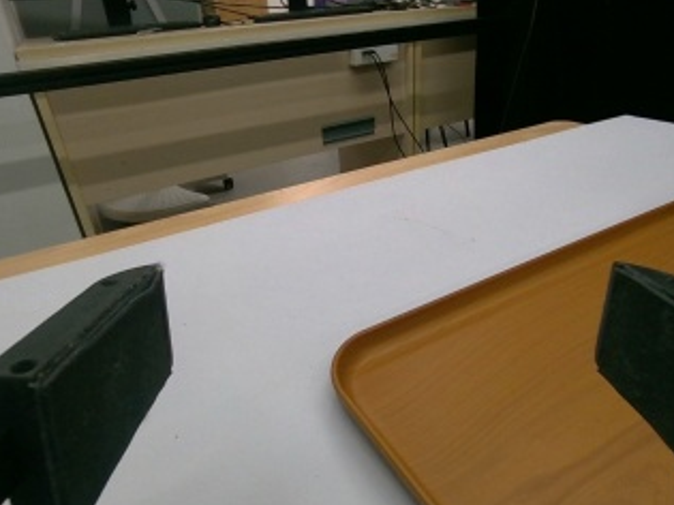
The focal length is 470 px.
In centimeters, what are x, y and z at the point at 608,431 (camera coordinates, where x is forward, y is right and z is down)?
(19.5, 11.4, 7.5)

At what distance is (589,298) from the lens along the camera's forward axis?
276mm

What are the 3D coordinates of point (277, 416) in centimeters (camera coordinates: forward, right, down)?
(21.7, -2.8, 7.7)

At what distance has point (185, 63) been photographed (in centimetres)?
99.6

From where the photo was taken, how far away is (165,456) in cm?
20.2

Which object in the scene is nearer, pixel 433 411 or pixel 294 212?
pixel 433 411

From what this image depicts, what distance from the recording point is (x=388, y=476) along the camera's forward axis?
0.186m

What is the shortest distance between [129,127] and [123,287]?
1.331 metres

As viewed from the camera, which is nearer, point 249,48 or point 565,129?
point 565,129

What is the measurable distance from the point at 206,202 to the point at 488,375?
1.732m

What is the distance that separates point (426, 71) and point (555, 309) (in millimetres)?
1485

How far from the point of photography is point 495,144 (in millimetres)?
625

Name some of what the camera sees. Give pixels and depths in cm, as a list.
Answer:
- tray (523, 362): 23.4 cm

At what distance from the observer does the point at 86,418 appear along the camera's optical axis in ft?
0.216

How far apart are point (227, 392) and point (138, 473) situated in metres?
0.054

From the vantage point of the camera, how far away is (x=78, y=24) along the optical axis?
1.555 m

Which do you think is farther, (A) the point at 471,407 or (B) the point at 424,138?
(B) the point at 424,138

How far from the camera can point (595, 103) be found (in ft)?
3.895
